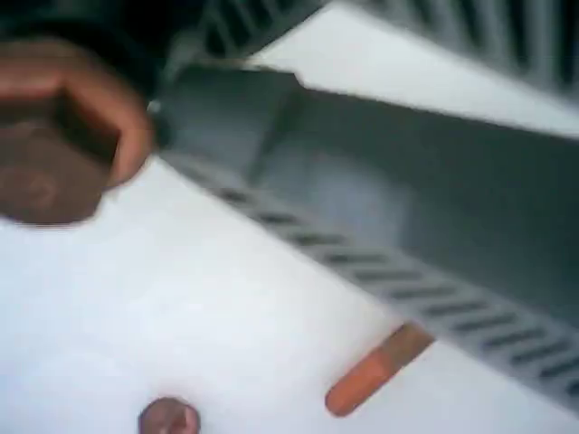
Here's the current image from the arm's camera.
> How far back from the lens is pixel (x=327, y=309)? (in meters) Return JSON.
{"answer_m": 0.247}
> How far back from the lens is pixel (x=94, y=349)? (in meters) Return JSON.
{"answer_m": 0.224}
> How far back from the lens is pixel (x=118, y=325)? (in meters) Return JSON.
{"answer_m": 0.234}
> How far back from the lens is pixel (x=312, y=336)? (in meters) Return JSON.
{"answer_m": 0.236}
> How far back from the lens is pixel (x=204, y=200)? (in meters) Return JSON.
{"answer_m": 0.299}
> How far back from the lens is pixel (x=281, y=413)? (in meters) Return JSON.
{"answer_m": 0.209}
